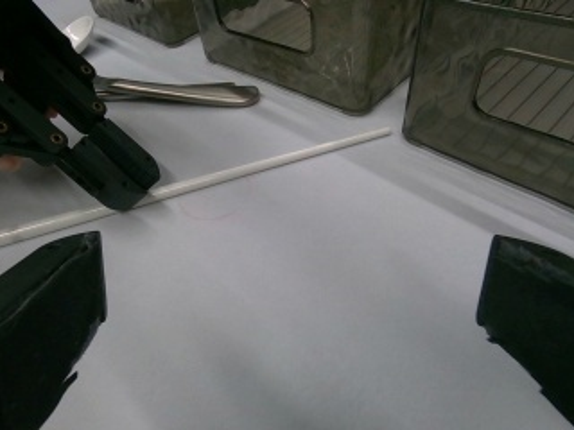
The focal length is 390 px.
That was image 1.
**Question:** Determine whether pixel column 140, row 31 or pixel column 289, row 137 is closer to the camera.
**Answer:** pixel column 289, row 137

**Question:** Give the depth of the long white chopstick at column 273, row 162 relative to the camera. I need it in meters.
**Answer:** 0.220 m

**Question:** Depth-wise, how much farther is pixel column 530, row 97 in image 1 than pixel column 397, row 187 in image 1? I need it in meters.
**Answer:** 0.032 m

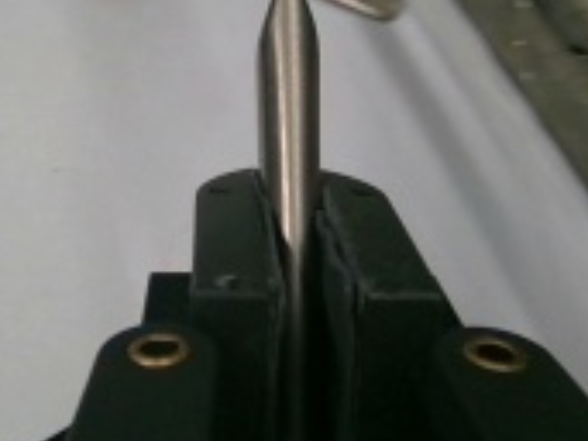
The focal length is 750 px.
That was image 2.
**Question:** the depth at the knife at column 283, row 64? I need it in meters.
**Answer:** 0.106 m

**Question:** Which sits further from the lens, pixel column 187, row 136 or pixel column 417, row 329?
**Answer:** pixel column 187, row 136

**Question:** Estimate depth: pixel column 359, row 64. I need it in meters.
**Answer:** 0.224 m

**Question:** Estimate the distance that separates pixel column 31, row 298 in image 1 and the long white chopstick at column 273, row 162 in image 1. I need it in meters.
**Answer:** 0.170 m

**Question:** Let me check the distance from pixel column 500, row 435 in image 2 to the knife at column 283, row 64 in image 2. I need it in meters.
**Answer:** 0.062 m

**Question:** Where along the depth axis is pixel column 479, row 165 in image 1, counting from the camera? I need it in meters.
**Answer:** 0.200 m

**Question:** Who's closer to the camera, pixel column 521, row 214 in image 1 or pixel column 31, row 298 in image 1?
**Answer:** pixel column 31, row 298 in image 1

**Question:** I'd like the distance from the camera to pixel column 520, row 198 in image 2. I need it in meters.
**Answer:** 0.205 m

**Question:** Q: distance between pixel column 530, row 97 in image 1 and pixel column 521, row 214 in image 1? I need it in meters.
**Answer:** 0.088 m

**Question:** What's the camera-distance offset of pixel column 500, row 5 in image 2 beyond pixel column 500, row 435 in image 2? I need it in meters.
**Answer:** 0.150 m

